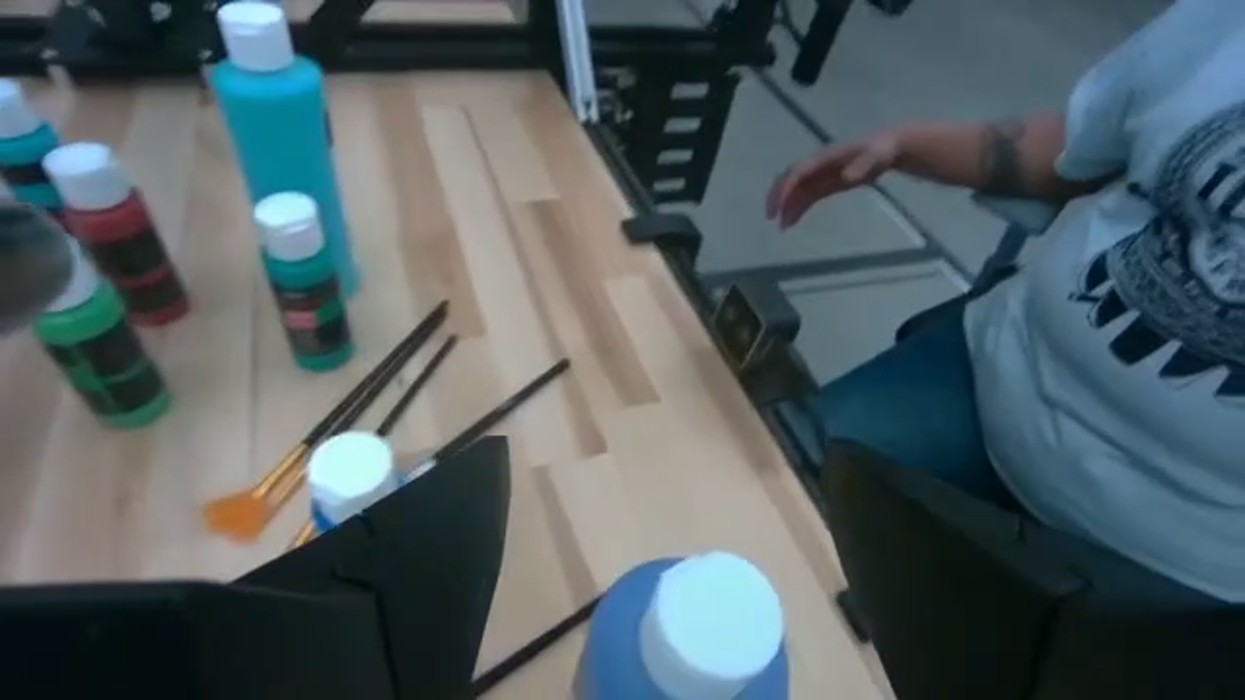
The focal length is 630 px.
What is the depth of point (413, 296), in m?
0.41
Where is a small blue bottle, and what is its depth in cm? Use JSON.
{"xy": [32, 187], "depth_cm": 35.3}
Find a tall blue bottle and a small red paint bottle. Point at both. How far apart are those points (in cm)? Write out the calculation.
Tall blue bottle: at (265, 80), depth ~ 30.0 cm
Small red paint bottle: at (109, 224), depth ~ 31.5 cm
Offset in the image plane ~ 11.0 cm
Depth offset = 31.5 - 30.0 = 1.5 cm
Straight-line distance = sqrt(offset in the image plane**2 + depth offset**2) = sqrt(11.0**2 + 1.5**2) = 11.1 cm
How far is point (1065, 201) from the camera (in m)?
0.73
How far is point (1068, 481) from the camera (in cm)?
54.1
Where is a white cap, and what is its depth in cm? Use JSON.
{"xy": [92, 183], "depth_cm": 30.2}
